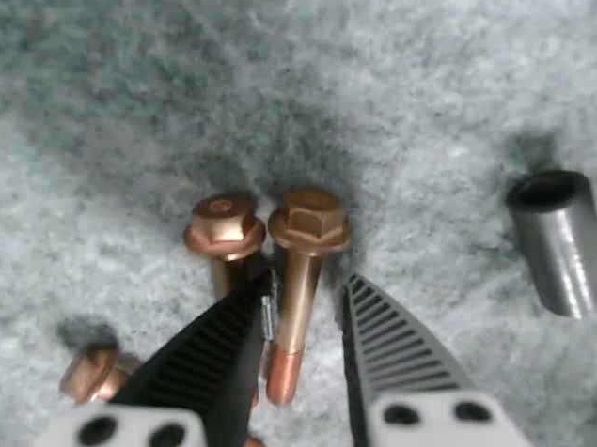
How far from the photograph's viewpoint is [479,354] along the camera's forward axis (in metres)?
0.128

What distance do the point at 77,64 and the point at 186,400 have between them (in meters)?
0.078

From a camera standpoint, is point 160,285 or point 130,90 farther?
point 160,285

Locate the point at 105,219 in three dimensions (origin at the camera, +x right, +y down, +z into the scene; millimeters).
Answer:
(-52, -1, 114)

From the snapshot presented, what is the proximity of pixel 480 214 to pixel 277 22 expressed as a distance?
68 mm

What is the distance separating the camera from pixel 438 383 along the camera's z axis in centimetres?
8.1

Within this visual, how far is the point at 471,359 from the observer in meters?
0.129

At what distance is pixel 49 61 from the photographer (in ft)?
0.319

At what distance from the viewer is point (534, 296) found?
11.9 centimetres

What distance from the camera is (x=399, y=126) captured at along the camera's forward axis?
0.100 m

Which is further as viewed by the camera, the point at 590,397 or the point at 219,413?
the point at 590,397

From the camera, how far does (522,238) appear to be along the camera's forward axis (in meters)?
0.103

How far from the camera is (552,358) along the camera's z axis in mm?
128

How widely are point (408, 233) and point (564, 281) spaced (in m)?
0.038

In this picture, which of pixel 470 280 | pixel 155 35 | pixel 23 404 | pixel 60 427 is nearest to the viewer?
pixel 60 427

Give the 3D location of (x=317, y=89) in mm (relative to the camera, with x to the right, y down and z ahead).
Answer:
(4, -31, 97)

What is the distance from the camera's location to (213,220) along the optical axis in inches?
3.96

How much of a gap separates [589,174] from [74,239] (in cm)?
13.4

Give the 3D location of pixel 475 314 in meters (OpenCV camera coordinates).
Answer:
(0.050, 0.026, 0.122)

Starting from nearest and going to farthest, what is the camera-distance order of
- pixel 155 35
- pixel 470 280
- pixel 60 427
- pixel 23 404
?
pixel 60 427
pixel 155 35
pixel 470 280
pixel 23 404

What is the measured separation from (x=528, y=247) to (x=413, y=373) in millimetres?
44

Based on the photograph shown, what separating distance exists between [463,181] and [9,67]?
11.1 cm

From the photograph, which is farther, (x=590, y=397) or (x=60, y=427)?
(x=590, y=397)
